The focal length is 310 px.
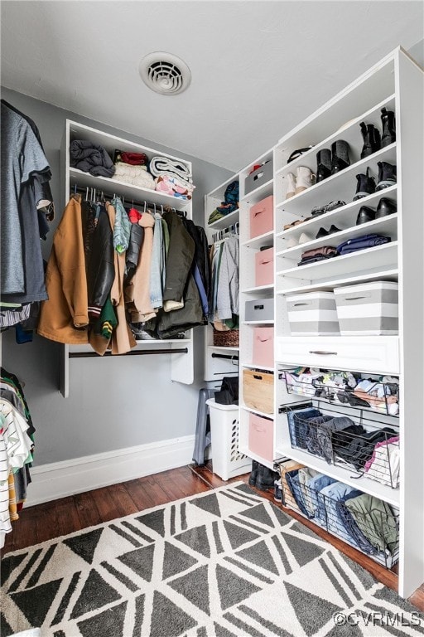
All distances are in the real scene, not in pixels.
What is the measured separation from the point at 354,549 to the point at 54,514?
1591 millimetres

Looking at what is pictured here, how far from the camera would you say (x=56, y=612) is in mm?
1130

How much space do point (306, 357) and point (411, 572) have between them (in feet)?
3.08

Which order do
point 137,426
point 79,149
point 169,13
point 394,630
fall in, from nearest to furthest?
point 394,630, point 169,13, point 79,149, point 137,426

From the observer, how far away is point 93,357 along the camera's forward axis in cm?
213

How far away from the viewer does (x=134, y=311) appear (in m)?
1.99

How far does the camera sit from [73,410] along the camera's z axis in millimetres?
2061

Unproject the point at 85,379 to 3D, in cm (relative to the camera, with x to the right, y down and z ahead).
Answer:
(-85, 41, 211)

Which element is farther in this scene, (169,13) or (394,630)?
(169,13)

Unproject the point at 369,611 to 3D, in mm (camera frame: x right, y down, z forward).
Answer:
(570, 1057, 1130)

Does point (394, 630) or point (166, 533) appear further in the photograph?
point (166, 533)

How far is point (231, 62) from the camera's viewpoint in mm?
1721

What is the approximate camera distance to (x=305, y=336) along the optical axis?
171 centimetres

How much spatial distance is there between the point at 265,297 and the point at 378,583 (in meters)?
1.64

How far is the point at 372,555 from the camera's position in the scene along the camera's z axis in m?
1.40

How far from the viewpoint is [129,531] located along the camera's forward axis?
159 cm

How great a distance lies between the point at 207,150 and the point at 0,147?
185 centimetres

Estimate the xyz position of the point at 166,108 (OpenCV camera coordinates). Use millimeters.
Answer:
(-304, -1390, 2072)

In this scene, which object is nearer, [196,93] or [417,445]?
[417,445]

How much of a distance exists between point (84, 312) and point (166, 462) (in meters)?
1.38

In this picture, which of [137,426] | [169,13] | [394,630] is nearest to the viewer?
[394,630]

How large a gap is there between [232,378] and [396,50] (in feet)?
6.55

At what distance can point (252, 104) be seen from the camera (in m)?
2.04
